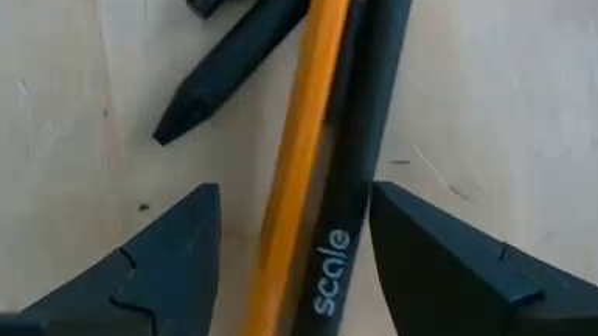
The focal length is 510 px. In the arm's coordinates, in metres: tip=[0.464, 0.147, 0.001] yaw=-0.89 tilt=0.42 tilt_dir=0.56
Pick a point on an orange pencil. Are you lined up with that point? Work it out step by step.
Orange pencil: pixel (305, 126)
Going straight down, the gripper lands at: (306, 212)
Gap right in the picture ~ -0.001 m
Gap up in the picture ~ 0.018 m
Picture right, in the arm's axes = (cos(yaw), sin(yaw)) = (cos(-0.89), sin(-0.89)) = (0.629, -0.777)
Picture up, in the arm's axes = (-sin(yaw), cos(yaw)) = (0.777, 0.629)
Move = gap right * picture right + gap up * picture up = -0.001 * (0.629, -0.777) + 0.018 * (0.777, 0.629) = (0.013, 0.012) m
Goal = tip + move = (0.464, 0.147) + (0.013, 0.012) = (0.477, 0.159) m
Distance to move = sqrt(0.013**2 + 0.012**2) = 0.018 m
Lined up (within 0.02 m)? 0.018 < 0.02, so yes
